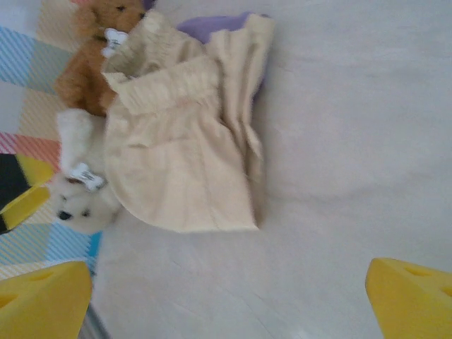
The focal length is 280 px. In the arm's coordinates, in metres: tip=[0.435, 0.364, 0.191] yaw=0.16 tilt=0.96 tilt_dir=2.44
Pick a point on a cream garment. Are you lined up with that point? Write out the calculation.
Cream garment: pixel (184, 160)
Spot straight below the gripper: (376, 248)
Gap right in the picture ≈ -0.157 m
Gap up in the picture ≈ 0.087 m
Picture right, in the arm's axes = (cos(yaw), sin(yaw)) = (cos(0.16), sin(0.16)) = (0.987, 0.159)
Picture up, in the arm's axes = (-sin(yaw), cos(yaw)) = (-0.159, 0.987)
Move = gap right × picture right + gap up × picture up = -0.157 × (0.987, 0.159) + 0.087 × (-0.159, 0.987) = (-0.169, 0.061) m
New position = tip + move = (0.435, 0.364) + (-0.169, 0.061) = (0.266, 0.425) m
Distance to move = √((-0.169)² + 0.061²) = 0.180 m
Lined up (within 0.02 m)? 0.180 ≥ 0.02, so no
